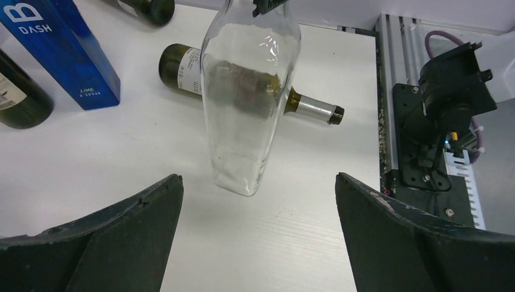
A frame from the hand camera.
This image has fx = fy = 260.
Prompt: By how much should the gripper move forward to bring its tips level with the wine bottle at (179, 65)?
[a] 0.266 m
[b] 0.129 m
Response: a

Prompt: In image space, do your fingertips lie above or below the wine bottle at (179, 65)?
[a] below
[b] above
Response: a

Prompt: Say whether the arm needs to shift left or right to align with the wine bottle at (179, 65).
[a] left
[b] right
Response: a

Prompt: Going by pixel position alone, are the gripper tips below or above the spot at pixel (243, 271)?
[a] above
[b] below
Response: a

